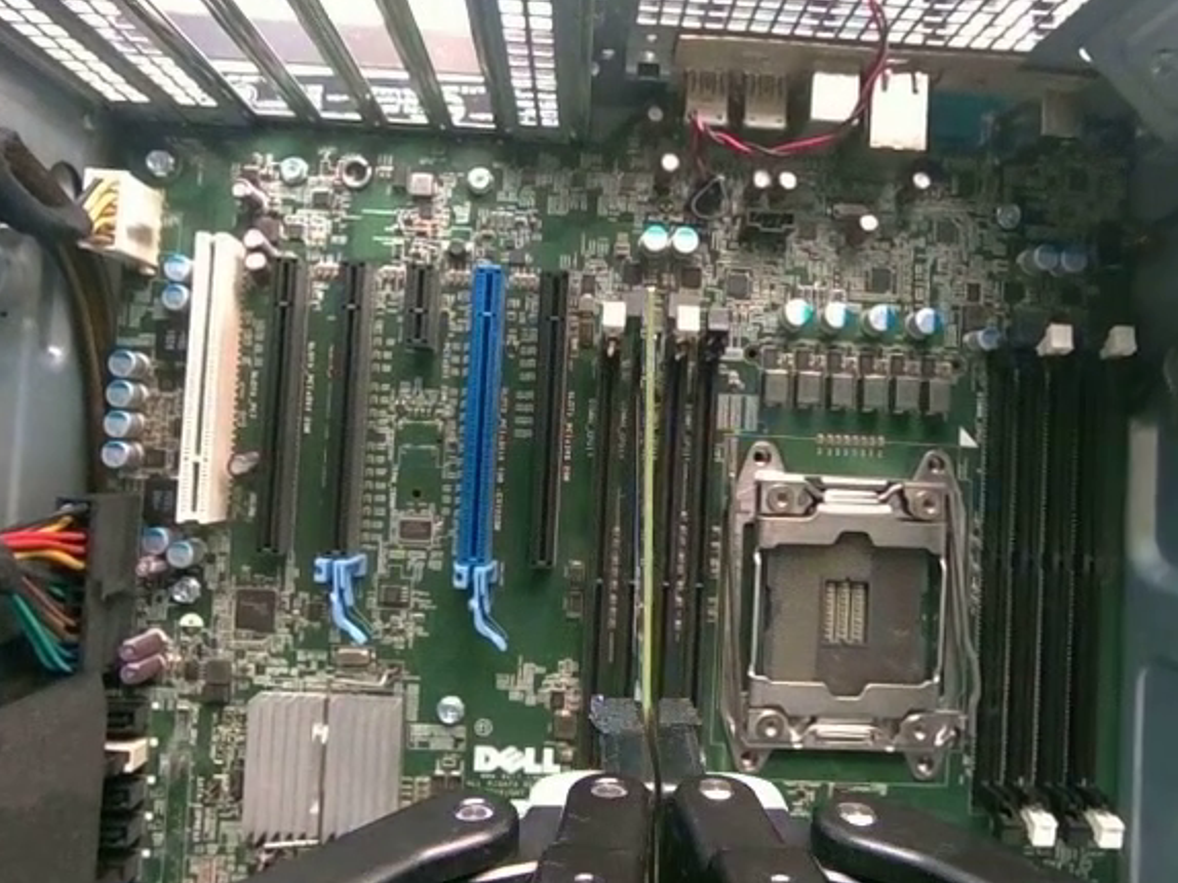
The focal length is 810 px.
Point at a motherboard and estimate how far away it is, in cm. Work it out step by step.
Pixel: (499, 434)
Edge pixels: (145, 519), (1120, 499)
Span in the image = sqrt((1120 - 145)**2 + (519 - 499)**2) = 975 px
Physical span ~ 30.8 cm
Distance = focal length * physical span / span in the image = 810 * 30.8 / 975 = 25.6 cm
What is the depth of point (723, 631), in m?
0.25
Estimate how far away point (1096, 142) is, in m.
0.27
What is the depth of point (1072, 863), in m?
0.26
